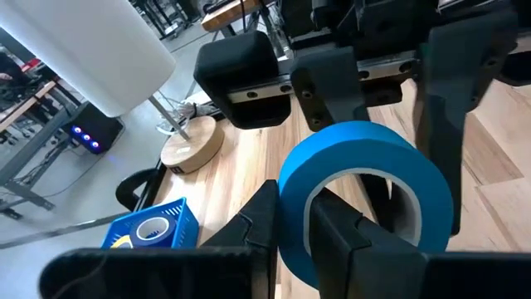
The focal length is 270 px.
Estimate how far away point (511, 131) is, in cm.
30.0
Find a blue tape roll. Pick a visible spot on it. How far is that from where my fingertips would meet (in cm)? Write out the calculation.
Where the fingertips would meet: at (292, 199), depth: about 11.0 cm
Blue tape roll: at (152, 233), depth: about 37.0 cm
Forward = object depth - fingertip depth = 37.0 - 11.0 = 26.0 cm
Right of the fingertips: about -16.9 cm
Down from the fingertips: about 9.4 cm
Total distance = sqrt(forward^2 + right^2 + down^2) = sqrt(26.0^2 + (-16.9)^2 + 9.4^2) = 32.4 cm
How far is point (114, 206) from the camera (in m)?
2.172
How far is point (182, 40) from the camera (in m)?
4.394
